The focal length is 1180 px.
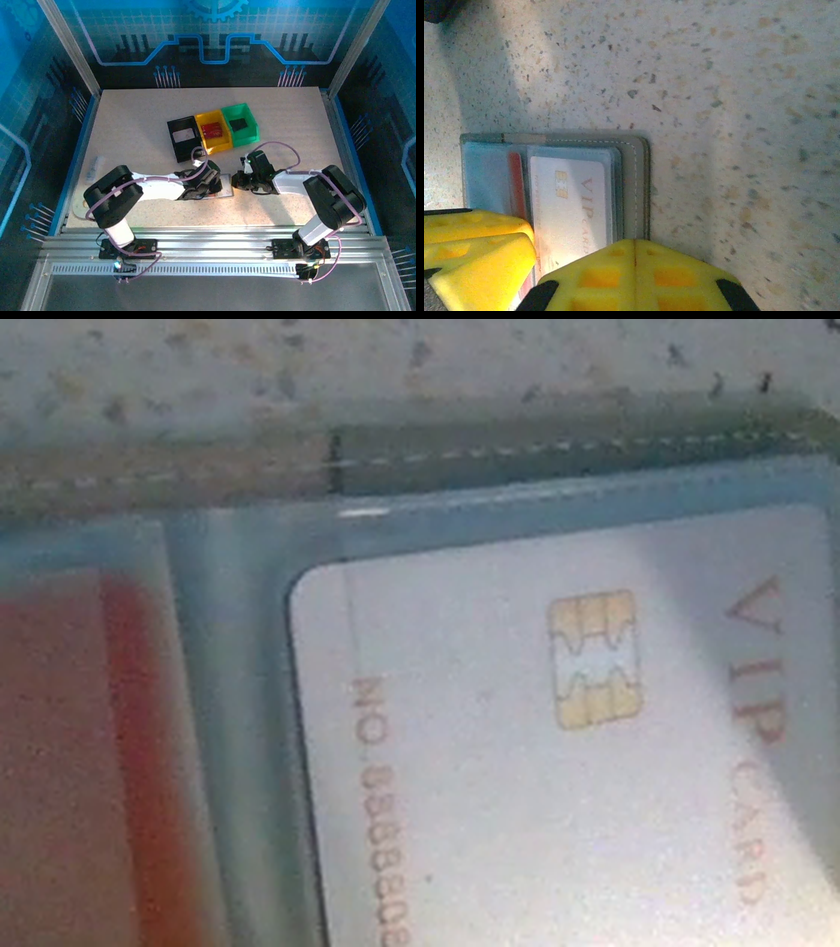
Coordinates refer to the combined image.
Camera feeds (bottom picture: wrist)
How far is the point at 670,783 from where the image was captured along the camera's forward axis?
0.363 ft

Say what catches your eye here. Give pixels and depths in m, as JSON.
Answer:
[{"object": "open card holder", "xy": [582, 456], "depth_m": 0.111}]

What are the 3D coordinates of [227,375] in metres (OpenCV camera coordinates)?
(-0.015, -0.021, 0.094)

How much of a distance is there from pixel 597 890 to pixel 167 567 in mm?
49

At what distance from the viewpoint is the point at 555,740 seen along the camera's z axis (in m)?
0.104

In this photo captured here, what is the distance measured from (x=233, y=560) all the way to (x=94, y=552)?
11mm

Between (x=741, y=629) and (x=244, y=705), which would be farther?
(x=741, y=629)

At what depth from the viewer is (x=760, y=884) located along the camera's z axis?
116 millimetres

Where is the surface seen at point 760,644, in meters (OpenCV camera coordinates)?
(0.033, 0.001, 0.115)

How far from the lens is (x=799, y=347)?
0.123 meters

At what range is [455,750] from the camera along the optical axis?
0.327ft

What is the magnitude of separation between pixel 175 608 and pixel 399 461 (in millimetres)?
25

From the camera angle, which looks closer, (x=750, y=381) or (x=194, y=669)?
(x=194, y=669)

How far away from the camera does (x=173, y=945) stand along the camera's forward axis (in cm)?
9.0

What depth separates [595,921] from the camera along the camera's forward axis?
0.107 m

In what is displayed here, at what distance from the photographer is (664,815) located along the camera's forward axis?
11.0 centimetres
